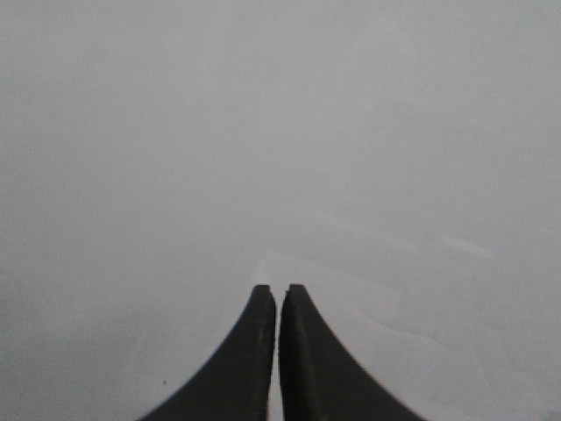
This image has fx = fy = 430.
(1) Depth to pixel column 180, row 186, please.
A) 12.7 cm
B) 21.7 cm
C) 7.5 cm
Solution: B
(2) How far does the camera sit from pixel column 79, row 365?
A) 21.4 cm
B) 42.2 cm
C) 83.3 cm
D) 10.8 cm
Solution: A
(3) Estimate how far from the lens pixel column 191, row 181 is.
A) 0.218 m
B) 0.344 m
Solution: A
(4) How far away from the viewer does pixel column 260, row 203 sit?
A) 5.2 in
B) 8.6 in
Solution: B
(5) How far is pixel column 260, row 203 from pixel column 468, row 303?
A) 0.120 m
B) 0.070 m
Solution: A
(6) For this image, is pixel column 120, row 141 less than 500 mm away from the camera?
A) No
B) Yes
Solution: B
